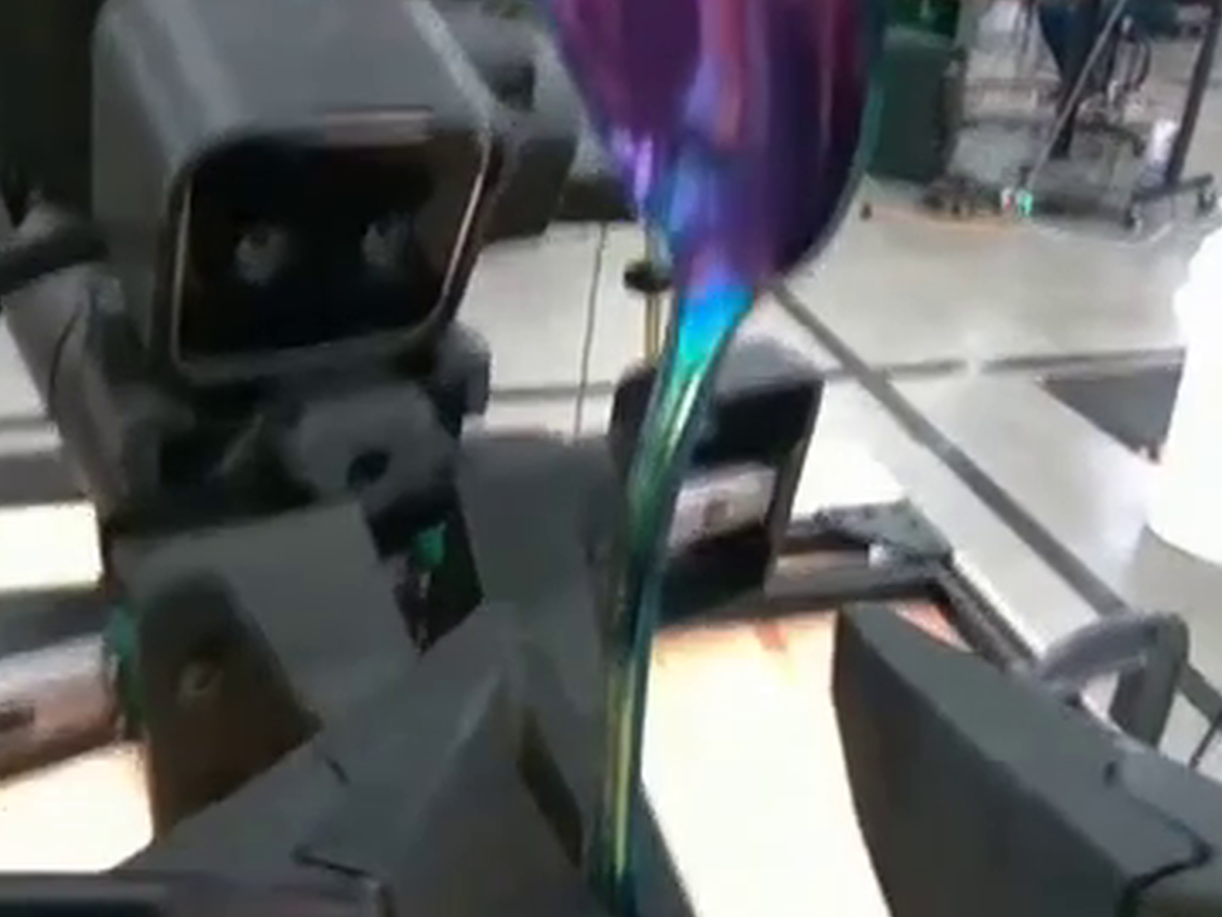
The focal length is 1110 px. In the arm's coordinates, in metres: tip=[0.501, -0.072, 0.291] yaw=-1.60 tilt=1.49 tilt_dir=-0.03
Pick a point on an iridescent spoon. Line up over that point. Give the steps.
Iridescent spoon: pixel (707, 76)
Where the gripper would land: (696, 644)
Offset right in the picture: about -0.003 m
Offset up in the picture: about -0.001 m
Picture right, in the arm's axes = (cos(yaw), sin(yaw)) = (cos(-1.60), sin(-1.60)) = (-0.029, -1.000)
Picture up, in the arm's axes = (-sin(yaw), cos(yaw)) = (1.000, -0.029)
Move = offset right * picture right + offset up * picture up = -0.003 * (-0.029, -1.000) + (-0.001) * (1.000, -0.029) = (-0.001, 0.003) m
New position = tip + move = (0.501, -0.072) + (-0.001, 0.003) = (0.500, -0.069) m
Distance to move = sqrt((-0.001)^2 + 0.003^2) = 0.003 m
Lined up before the move (within 0.02 m)? 0.003 < 0.02, so yes
